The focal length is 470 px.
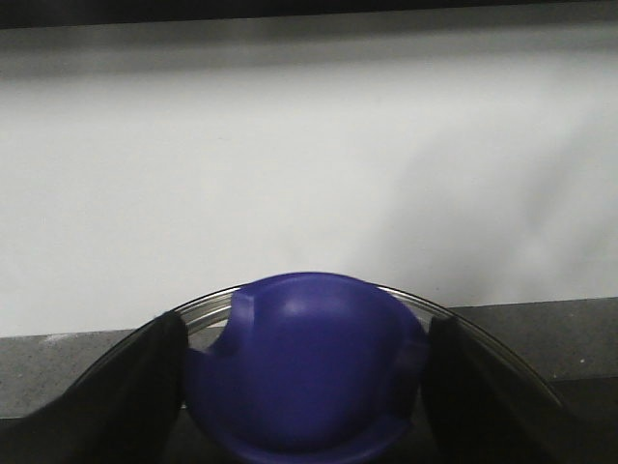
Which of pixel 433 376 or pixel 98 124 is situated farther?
pixel 98 124

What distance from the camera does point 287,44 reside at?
1.155 ft

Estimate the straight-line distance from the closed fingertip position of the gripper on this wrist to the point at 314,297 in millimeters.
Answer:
23

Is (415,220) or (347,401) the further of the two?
(415,220)

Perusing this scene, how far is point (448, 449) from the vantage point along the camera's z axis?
0.096 meters

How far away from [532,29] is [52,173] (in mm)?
392

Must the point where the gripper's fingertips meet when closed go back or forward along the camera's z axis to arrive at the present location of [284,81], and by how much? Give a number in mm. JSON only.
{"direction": "forward", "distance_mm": 249}

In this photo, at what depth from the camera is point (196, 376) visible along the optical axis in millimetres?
110

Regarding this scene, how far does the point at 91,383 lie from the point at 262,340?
5.7 centimetres

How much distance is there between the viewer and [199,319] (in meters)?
0.180

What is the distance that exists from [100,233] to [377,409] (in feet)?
1.231

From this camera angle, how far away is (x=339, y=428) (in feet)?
0.369

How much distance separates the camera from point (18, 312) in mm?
472

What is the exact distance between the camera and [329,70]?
1.192ft

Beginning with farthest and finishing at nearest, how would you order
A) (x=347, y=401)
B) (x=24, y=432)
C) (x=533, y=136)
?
(x=533, y=136) > (x=347, y=401) > (x=24, y=432)

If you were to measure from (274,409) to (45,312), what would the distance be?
44.0 cm

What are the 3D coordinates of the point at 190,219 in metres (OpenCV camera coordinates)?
(-0.106, 0.006, 0.425)

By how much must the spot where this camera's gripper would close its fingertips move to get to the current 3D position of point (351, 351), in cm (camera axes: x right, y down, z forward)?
(1.2, 0.4, 1.2)

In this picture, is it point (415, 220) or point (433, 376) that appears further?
point (415, 220)

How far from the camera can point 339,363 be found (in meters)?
0.126

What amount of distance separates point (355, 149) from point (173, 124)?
0.489 ft

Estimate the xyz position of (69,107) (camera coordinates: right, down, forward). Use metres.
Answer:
(-0.184, -0.080, 0.367)

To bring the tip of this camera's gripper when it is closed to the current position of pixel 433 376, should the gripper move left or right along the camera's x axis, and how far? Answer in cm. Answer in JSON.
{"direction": "right", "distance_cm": 2.7}

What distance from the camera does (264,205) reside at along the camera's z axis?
42.2cm

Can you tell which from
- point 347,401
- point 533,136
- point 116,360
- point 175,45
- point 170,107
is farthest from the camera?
point 533,136

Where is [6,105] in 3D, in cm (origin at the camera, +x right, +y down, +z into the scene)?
(-22.9, -8.1, 36.3)

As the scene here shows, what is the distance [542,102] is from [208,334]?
1.102 ft
